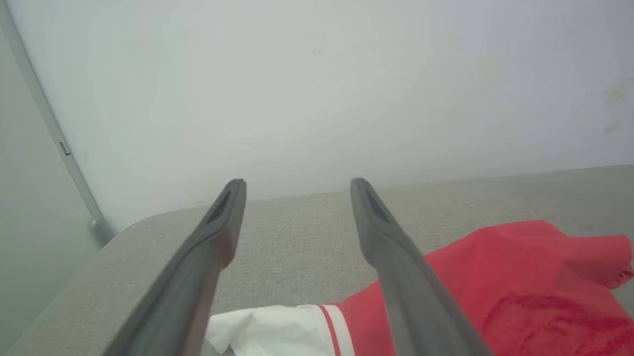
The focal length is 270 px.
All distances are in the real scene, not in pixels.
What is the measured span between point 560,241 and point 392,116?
442mm

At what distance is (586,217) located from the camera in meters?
0.357

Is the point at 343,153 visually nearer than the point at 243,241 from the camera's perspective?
No

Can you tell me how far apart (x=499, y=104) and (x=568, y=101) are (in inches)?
6.96

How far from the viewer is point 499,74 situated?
1.938ft

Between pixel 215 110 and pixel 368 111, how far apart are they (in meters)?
0.359

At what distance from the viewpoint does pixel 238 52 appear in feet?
1.816

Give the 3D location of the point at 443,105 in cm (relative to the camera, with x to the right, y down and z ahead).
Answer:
(29.6, -16.9, 61.5)

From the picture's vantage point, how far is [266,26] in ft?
1.754

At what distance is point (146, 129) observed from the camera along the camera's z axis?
615 millimetres

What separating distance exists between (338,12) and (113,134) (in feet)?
1.971

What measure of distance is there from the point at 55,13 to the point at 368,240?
0.799 meters

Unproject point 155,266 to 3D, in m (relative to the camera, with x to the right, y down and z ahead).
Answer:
(-0.218, 0.120, 0.348)

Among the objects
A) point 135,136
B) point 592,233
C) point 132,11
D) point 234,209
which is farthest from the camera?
point 135,136

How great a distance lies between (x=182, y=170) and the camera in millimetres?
664

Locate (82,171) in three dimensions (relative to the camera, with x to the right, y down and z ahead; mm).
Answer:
(-620, -17, 656)

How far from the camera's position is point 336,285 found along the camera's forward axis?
29.4 cm

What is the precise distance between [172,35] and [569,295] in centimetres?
72.4

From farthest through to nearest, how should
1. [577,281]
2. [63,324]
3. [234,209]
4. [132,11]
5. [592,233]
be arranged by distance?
[132,11], [592,233], [63,324], [577,281], [234,209]

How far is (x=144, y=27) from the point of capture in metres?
0.523

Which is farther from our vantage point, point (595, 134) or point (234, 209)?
point (595, 134)

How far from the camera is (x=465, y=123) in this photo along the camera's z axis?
0.635 meters

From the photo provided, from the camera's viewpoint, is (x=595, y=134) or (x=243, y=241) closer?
(x=243, y=241)
